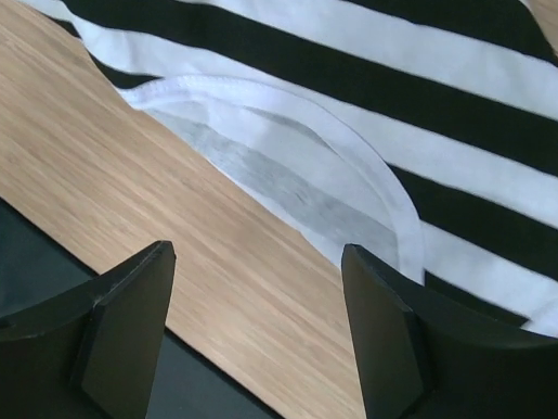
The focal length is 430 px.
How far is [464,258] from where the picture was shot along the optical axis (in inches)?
7.85

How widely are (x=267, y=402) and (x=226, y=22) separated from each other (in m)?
0.217

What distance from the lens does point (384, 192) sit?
202 millimetres

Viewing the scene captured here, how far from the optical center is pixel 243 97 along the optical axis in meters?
0.200

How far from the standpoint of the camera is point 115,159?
0.794ft

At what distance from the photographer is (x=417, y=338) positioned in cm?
8.0

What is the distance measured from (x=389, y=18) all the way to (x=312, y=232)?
0.344 ft

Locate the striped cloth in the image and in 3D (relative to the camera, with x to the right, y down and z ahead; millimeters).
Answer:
[368, 39], at (38, -72, 179)

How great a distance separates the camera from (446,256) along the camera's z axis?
203mm

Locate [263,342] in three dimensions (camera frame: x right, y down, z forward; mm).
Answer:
(-9, 78, 251)

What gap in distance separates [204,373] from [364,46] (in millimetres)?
213

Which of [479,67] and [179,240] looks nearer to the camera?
[479,67]

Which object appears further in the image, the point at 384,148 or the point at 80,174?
the point at 80,174

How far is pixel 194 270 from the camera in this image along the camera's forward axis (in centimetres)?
25.0

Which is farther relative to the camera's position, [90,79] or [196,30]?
[90,79]

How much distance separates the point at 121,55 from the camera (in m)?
0.191

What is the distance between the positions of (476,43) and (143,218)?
0.628 ft

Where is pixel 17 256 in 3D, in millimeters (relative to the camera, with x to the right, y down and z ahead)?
(-181, 33, 285)
